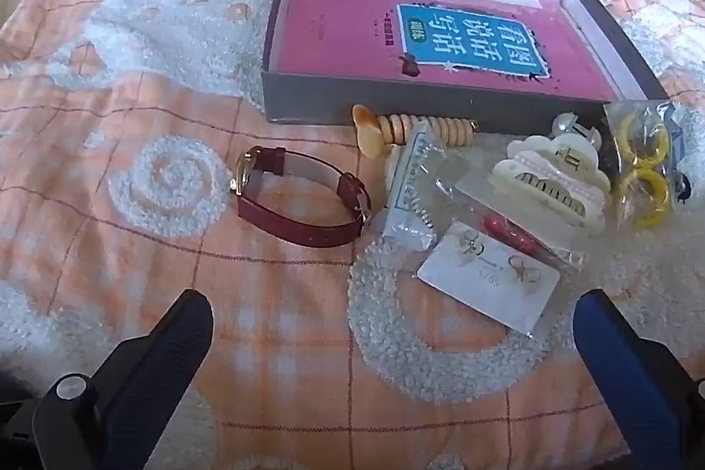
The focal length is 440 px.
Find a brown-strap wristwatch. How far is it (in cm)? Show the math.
Position in the image: (260, 160)
Opposite edges: (233, 177), (366, 221)
Apparent size = sqrt((366 - 233)**2 + (221 - 177)**2) = 140 px
True size ~ 7.0 cm
Distance = focal length * true size / apparent size = 440 * 7.0 / 140 = 22.0 cm
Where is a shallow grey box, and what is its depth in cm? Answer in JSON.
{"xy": [292, 98], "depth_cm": 25.6}
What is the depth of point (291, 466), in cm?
16.1
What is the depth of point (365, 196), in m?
0.228
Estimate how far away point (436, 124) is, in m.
0.266
